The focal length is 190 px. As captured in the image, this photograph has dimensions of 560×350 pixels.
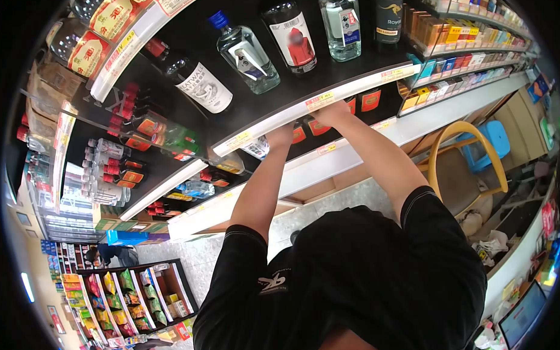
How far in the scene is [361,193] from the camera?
4.250 ft

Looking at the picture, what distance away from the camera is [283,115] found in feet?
1.270

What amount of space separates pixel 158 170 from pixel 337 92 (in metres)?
0.605

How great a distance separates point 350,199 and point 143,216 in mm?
1343

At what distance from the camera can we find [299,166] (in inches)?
26.67

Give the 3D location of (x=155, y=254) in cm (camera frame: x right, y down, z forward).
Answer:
(-167.6, 103.2, 187.6)

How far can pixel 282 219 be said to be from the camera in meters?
1.472

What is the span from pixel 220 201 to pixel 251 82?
509mm

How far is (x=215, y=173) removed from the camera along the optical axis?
0.682 m

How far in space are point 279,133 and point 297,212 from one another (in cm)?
105.7

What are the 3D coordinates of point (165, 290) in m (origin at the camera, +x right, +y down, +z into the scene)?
(-1.311, 1.279, 1.478)

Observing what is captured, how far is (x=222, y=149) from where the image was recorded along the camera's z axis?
0.425m

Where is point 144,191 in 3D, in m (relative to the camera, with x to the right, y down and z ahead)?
(-0.463, 0.050, 0.504)

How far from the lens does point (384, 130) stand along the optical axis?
1.923 ft

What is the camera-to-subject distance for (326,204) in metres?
1.370

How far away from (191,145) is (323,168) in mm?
443

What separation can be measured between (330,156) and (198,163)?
0.441 metres

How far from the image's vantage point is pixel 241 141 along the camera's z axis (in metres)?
0.420
